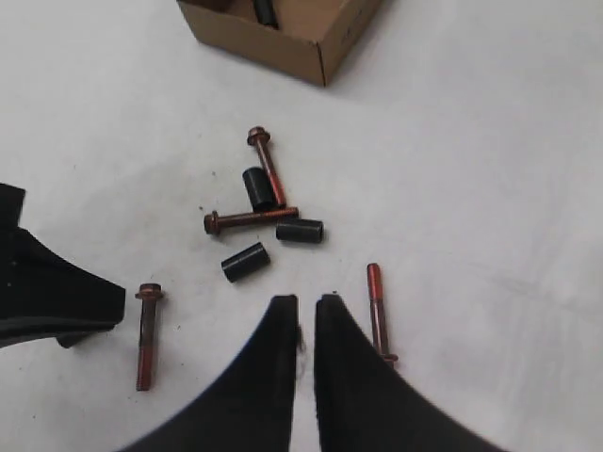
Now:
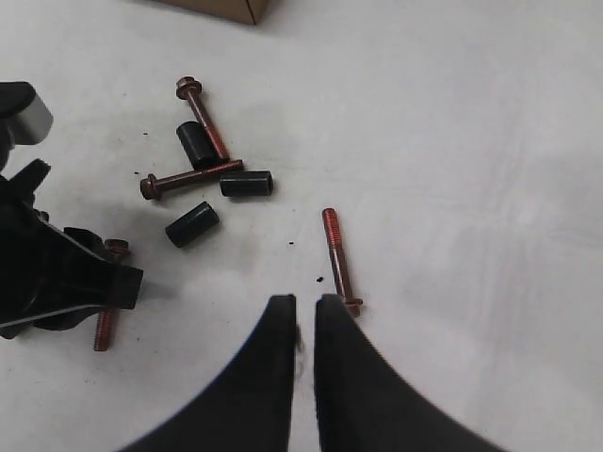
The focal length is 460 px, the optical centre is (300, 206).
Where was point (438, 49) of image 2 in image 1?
[491, 129]
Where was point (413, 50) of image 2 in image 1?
[467, 127]
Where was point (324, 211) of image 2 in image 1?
[369, 265]
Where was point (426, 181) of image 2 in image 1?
[469, 250]
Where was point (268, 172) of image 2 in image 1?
[321, 222]
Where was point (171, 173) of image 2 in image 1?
[232, 212]
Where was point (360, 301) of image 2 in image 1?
[395, 357]
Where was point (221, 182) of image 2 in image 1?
[277, 226]
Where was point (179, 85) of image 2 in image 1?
[251, 133]
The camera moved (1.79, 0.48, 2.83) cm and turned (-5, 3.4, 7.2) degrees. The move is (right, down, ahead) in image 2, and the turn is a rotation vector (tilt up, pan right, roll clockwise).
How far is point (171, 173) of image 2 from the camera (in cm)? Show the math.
Match in image 1: (232, 212)
Lens distortion: small
Without the rotation = (232, 212) rotated by (5, -3.4, -7.2) degrees = (202, 182)
Disparity in x = 202 − 171 = 31 px
Pixels from centre = 202 − 300 = -98 px
Depth = (focal length × move right − pixels from centre × move ahead) / disparity = (460 × 1.79 − (-98) × 2.83) / 31 = (823.4 − (-277.34)) / 31 = 1100.74 / 31 = 35.5 cm
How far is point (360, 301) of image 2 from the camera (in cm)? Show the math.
Match in image 1: (395, 357)
Lens distortion: small
Without the rotation = (395, 357) rotated by (5, -3.4, -7.2) degrees = (380, 301)
Disparity in x = 380 − 360 = 20 px
Pixels from centre = 380 − 300 = 80 px
Depth = (focal length × move right − pixels from centre × move ahead) / disparity = (460 × 1.79 − 80 × 2.83) / 20 = (823.4 − 226.4) / 20 = 597 / 20 = 29.9 cm
